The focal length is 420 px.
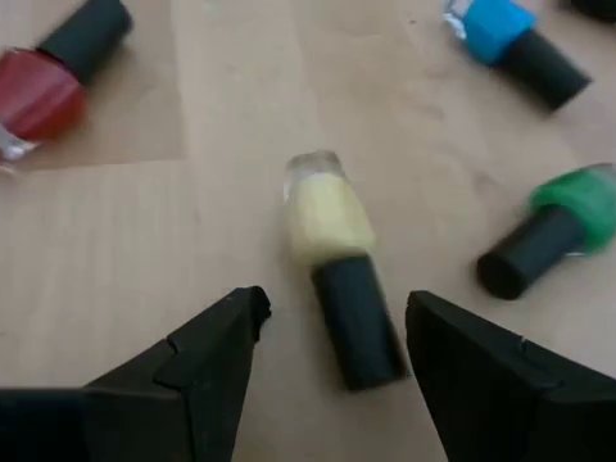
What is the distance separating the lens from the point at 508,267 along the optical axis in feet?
0.395

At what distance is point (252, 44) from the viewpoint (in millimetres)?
154

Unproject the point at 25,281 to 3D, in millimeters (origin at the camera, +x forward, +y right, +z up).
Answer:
(101, -72, -13)

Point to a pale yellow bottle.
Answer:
[325,218]

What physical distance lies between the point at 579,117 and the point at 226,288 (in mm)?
157

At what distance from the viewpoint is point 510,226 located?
0.461 feet

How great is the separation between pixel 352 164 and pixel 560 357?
3.37 inches

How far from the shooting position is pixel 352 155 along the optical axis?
0.461 ft

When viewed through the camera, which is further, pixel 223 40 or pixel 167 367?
pixel 223 40

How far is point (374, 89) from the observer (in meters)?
0.156

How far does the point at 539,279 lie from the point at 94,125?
0.484 ft

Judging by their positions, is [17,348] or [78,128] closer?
[17,348]

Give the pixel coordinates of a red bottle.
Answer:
[27,80]

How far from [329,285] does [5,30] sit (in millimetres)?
138

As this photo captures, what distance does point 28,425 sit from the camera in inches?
1.35

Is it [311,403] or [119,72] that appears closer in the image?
[311,403]

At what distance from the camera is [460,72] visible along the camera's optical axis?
0.170 m

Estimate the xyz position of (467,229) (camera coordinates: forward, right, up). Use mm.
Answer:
(137, 51, 1)

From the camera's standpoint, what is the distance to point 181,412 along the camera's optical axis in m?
0.056
